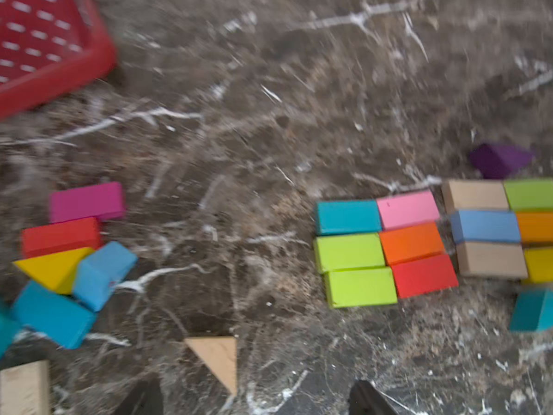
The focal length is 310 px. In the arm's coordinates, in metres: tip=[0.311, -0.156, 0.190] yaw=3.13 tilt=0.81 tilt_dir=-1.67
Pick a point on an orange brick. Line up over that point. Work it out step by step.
Orange brick: at (408, 243)
Going straight down, the gripper lands at: (233, 361)
Gap right in the picture: about 0.165 m
Gap up in the picture: about 0.095 m
Picture right, in the arm's axes = (cos(yaw), sin(yaw)) = (cos(3.13), sin(3.13)) = (-1.000, 0.012)
Picture up, in the arm's axes = (-sin(yaw), cos(yaw)) = (-0.012, -1.000)
Move = gap right * picture right + gap up * picture up = 0.165 * (-1.000, 0.012) + 0.095 * (-0.012, -1.000) = (-0.166, -0.093) m
New position = tip + move = (0.311, -0.156) + (-0.166, -0.093) = (0.145, -0.249) m
Length of the move = sqrt((-0.166)^2 + (-0.093)^2) = 0.190 m
Lined up to begin with (within 0.02 m)? 0.190 >= 0.02, so no
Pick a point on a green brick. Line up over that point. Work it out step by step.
Green brick: at (352, 251)
Going straight down, the gripper lands at: (233, 361)
Gap right in the picture: about 0.110 m
Gap up in the picture: about 0.087 m
Picture right, in the arm's axes = (cos(yaw), sin(yaw)) = (cos(3.13), sin(3.13)) = (-1.000, 0.012)
Picture up, in the arm's axes = (-sin(yaw), cos(yaw)) = (-0.012, -1.000)
Move = gap right * picture right + gap up * picture up = 0.110 * (-1.000, 0.012) + 0.087 * (-0.012, -1.000) = (-0.111, -0.086) m
New position = tip + move = (0.311, -0.156) + (-0.111, -0.086) = (0.200, -0.242) m
Length of the move = sqrt((-0.111)^2 + (-0.086)^2) = 0.140 m
Lined up to begin with (within 0.02 m)? 0.140 >= 0.02, so no
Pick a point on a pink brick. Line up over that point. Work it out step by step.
Pink brick: at (96, 201)
Going straight down, the gripper lands at: (233, 361)
Gap right in the picture: about -0.127 m
Gap up in the picture: about 0.128 m
Picture right, in the arm's axes = (cos(yaw), sin(yaw)) = (cos(3.13), sin(3.13)) = (-1.000, 0.012)
Picture up, in the arm's axes = (-sin(yaw), cos(yaw)) = (-0.012, -1.000)
Move = gap right * picture right + gap up * picture up = -0.127 * (-1.000, 0.012) + 0.128 * (-0.012, -1.000) = (0.125, -0.130) m
New position = tip + move = (0.311, -0.156) + (0.125, -0.130) = (0.436, -0.286) m
Length of the move = sqrt(0.125^2 + (-0.130)^2) = 0.180 m
Lined up to begin with (within 0.02 m)? 0.180 >= 0.02, so no
